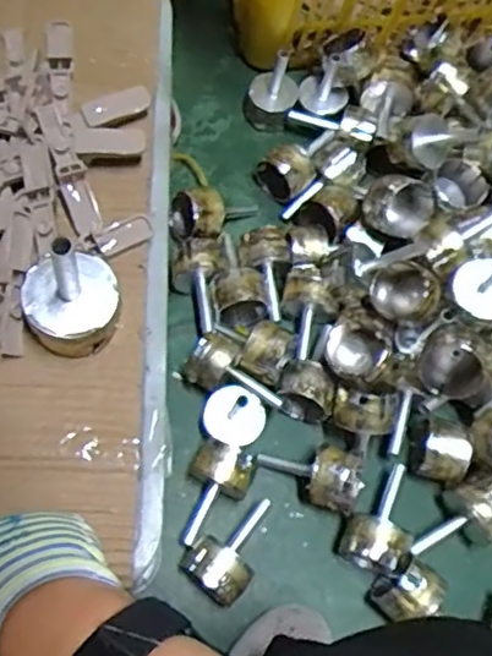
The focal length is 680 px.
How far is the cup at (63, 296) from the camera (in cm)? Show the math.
Endpoints: (66, 238), (66, 357)
Real size ≈ 7.4 cm
Size in the image = 357 - 238 = 119 px
Depth = focal length × real size / size in the image = 680 × 7.4 / 119 = 42.3 cm
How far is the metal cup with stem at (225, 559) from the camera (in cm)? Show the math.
Endpoints: (191, 580), (270, 500)
Real size ≈ 11.2 cm
Size in the image = √((270 - 191)² + (580 - 500)²) = 112 px
Depth = focal length × real size / size in the image = 680 × 11.2 / 112 = 68.0 cm
